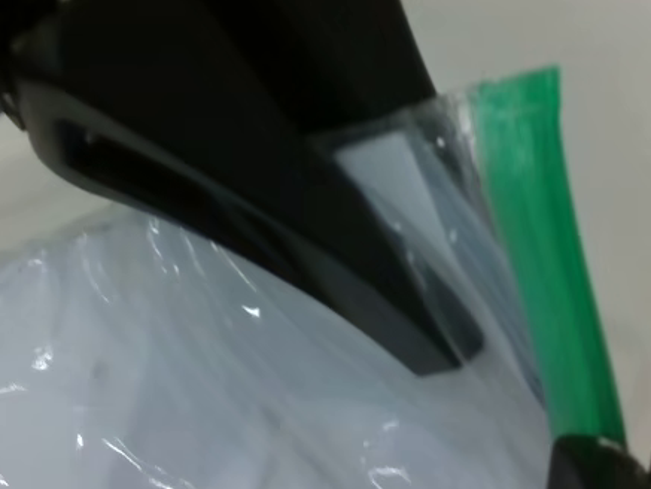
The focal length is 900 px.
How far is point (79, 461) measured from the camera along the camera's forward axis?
0.282 metres

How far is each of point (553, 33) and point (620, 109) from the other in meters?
0.042

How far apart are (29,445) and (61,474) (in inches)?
0.67

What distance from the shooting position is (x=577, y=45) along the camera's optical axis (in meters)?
0.322

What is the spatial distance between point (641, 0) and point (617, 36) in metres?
0.017

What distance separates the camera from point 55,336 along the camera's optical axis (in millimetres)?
309

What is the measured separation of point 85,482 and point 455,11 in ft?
0.692

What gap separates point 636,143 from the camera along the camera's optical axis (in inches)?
11.58

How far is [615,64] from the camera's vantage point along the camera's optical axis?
0.313 meters

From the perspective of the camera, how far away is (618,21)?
1.056 ft

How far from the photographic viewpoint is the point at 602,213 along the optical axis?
0.936 ft

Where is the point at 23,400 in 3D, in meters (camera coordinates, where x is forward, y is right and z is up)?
(0.299, -0.101, -0.052)

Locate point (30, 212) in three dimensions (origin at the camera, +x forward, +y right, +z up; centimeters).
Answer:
(33.9, -11.2, 1.2)

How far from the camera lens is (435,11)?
0.343 meters

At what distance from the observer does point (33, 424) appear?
293 mm

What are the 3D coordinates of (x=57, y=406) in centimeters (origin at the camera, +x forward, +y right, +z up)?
(29.4, -8.8, -5.3)

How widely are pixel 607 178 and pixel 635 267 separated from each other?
34mm

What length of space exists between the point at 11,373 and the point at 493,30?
209 millimetres
